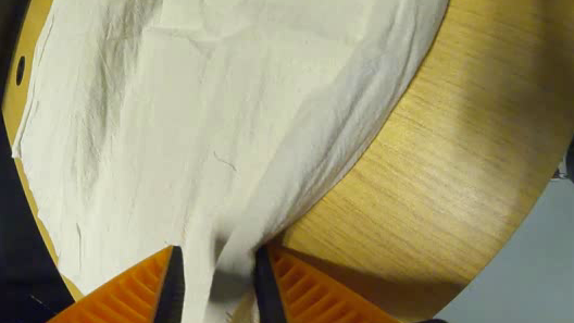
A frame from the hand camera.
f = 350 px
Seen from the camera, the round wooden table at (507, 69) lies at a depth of 3.7 inches.
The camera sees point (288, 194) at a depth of 5.2 inches.
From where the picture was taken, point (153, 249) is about 7.3 inches away.
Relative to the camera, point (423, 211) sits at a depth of 4.5 inches.
